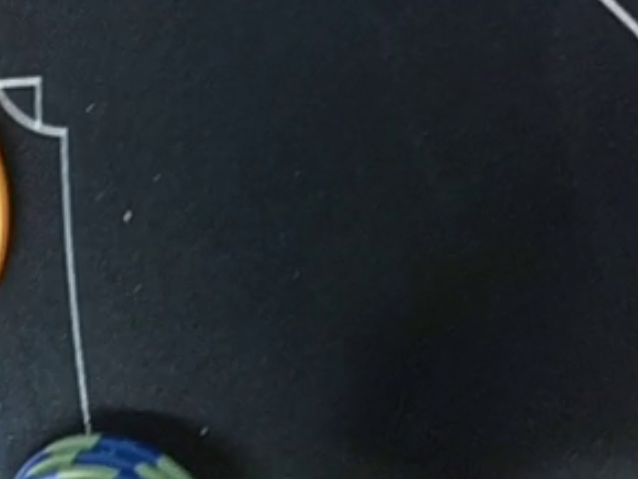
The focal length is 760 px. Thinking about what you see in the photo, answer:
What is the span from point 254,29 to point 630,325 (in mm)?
76

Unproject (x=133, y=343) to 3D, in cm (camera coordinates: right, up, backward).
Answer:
(-3.0, -1.7, -12.0)

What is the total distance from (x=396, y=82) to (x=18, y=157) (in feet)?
0.204

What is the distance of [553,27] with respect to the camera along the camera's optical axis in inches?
4.36

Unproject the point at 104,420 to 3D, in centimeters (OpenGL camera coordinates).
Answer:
(-3.6, -3.0, -12.2)

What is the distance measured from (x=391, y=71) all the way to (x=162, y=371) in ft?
0.196

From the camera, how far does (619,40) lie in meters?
0.110

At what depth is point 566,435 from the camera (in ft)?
0.387

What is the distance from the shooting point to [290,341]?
118mm

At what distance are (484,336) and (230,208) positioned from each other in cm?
4.4

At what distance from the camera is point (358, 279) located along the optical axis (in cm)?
11.7

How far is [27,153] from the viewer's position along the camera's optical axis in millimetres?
117

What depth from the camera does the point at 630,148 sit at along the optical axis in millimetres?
112

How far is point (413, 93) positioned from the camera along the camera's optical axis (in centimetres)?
11.3

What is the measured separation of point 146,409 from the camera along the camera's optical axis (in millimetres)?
121

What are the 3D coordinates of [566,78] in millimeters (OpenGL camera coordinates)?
(38, 25, -112)

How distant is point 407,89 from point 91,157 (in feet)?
0.167

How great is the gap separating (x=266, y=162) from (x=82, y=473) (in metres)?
0.057
